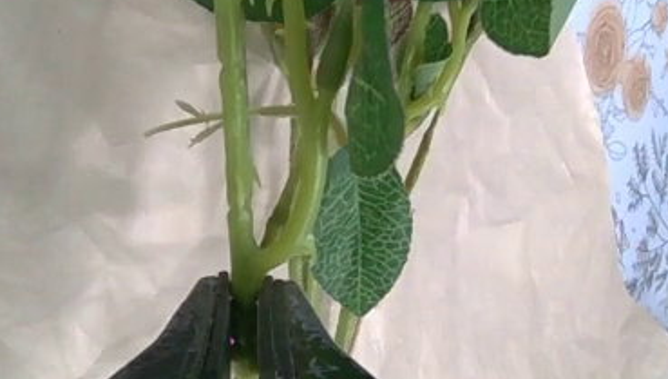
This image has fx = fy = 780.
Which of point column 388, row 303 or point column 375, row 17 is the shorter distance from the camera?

Point column 375, row 17

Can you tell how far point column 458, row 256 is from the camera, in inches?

11.0 inches

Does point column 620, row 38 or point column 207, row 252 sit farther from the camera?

Point column 620, row 38

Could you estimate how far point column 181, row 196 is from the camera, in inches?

7.4 inches

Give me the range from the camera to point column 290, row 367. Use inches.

3.7 inches

